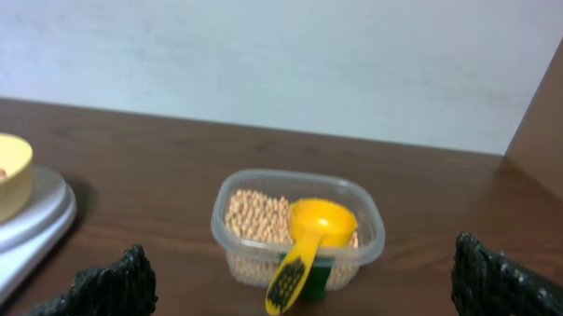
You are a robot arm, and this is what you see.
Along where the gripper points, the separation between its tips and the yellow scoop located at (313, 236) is 13.8 centimeters.
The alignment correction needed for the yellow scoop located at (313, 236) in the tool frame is 1.5 centimeters right and 9.0 centimeters down.
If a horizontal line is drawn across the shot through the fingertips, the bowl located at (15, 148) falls above it.
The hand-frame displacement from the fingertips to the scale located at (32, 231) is 23.9 centimeters left, 9.5 centimeters down and 14.8 centimeters forward.
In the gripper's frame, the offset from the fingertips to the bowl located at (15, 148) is 28.0 centimeters left, 3.7 centimeters down and 20.4 centimeters forward.
